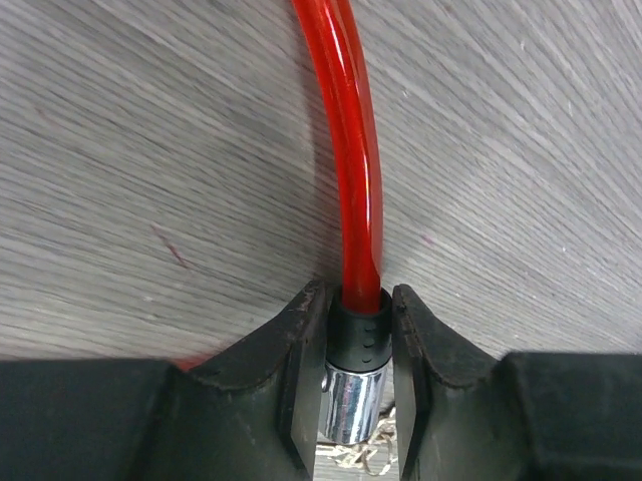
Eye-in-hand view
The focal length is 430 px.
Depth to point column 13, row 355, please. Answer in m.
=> 0.128 m.
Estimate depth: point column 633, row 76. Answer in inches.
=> 5.9 in.
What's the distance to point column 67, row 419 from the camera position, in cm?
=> 3.4 cm.
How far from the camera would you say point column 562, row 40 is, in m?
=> 0.134 m.
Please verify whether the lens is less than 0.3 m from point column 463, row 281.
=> Yep.
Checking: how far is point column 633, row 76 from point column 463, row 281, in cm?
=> 9.9 cm.
